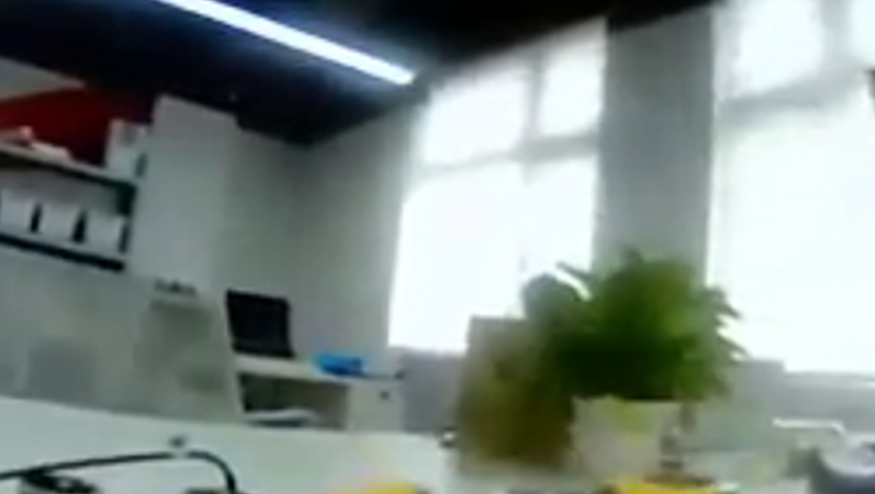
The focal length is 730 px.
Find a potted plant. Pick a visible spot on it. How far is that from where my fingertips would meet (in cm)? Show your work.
Where the fingertips would meet: pixel (502, 449), depth ~ 12.4 cm
Potted plant: pixel (621, 348), depth ~ 113.4 cm
Forward = object depth - fingertip depth = 113.4 - 12.4 = 101.0 cm
Right of the fingertips ~ 17.0 cm
Down from the fingertips ~ 23.8 cm
Distance = sqrt(forward**2 + right**2 + down**2) = sqrt(101.0**2 + 17.0**2 + 23.8**2) = 105.1 cm
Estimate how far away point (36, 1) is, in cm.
427.9
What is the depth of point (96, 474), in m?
0.619
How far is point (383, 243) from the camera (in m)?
4.920
